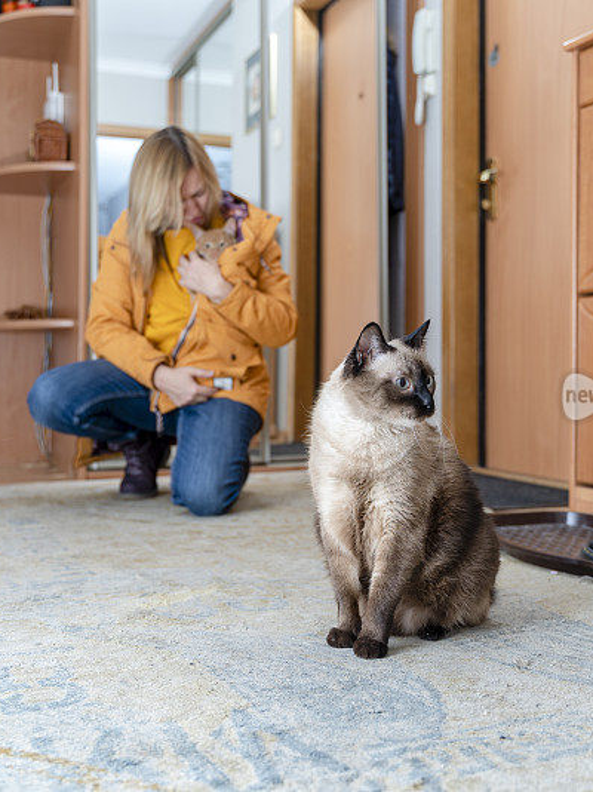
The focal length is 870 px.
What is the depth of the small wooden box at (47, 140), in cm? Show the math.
Edges: (49, 118), (49, 162)
Real size ≈ 17.3 cm
Size in the image = 162 - 118 = 44 px
Distance from the camera = focal length · real size / size in the image = 870 · 17.3 / 44 = 342.1 cm
